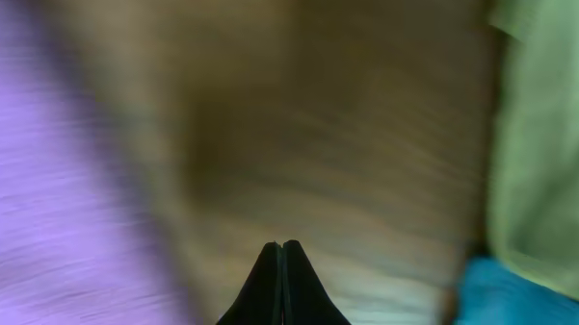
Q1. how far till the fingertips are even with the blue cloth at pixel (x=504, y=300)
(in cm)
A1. Something like 7 centimeters.

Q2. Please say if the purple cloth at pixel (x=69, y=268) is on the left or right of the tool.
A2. Left.

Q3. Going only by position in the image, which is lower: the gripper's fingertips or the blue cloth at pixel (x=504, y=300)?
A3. The blue cloth at pixel (x=504, y=300) is lower in the image.

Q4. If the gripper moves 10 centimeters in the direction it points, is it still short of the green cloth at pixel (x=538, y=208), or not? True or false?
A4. False.

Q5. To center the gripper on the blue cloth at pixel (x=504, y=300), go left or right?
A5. I'm going with right.

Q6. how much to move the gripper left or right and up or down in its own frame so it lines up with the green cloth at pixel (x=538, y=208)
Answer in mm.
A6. The in-plane displacement from the gripper axis to the green cloth at pixel (x=538, y=208) amounts to 157 millimeters right and 38 millimeters down.

